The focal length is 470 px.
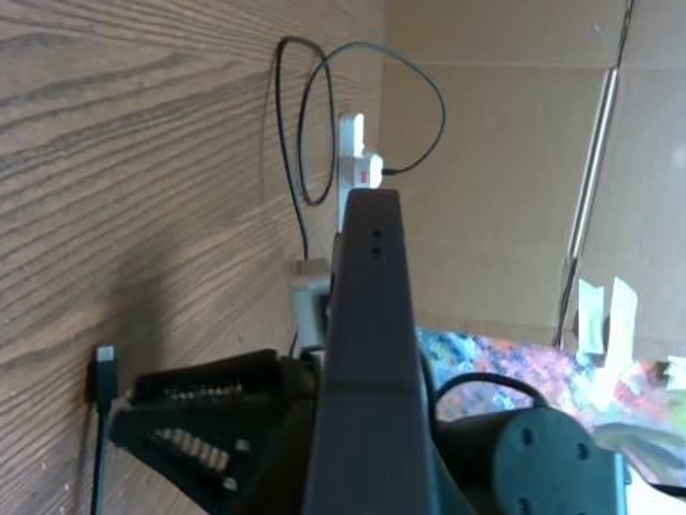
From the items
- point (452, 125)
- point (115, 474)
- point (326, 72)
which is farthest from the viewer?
point (452, 125)

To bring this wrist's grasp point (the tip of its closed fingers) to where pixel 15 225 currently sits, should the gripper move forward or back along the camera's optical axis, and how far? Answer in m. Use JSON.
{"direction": "forward", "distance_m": 0.084}

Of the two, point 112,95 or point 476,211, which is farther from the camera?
point 476,211

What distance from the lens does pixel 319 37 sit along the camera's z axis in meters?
0.53

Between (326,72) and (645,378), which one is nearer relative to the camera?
(326,72)

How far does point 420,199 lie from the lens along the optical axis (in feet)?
3.42

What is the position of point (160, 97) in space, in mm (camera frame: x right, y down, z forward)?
(-104, -90, 260)

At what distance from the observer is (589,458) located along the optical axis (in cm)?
20.2

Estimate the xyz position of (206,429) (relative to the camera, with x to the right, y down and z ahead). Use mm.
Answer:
(-64, 81, 215)

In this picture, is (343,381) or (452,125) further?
(452,125)

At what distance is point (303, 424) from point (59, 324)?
6.98 inches

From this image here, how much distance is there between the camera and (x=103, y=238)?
0.23 meters

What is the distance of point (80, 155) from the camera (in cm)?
20.9

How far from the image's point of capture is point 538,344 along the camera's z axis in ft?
3.55

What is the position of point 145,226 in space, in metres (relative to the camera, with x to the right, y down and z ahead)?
(-0.112, -0.017, 0.260)

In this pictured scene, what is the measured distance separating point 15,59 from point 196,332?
204mm

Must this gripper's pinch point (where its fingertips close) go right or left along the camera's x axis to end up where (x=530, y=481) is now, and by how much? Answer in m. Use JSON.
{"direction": "right", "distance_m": 0.079}

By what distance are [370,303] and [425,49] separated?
96.2 cm

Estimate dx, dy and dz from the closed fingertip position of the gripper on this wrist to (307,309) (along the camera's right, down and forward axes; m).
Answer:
(-0.014, -0.009, 0.131)

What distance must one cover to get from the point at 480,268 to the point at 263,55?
0.79 m

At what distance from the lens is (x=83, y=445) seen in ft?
0.75

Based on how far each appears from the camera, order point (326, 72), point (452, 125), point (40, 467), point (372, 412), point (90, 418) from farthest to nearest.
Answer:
point (452, 125), point (326, 72), point (90, 418), point (40, 467), point (372, 412)

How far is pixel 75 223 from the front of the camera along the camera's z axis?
209 mm

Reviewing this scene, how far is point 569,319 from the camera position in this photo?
1.05m

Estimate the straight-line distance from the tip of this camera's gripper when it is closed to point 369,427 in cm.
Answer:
2.8

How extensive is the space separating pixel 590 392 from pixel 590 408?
44 millimetres

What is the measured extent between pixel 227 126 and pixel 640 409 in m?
1.15
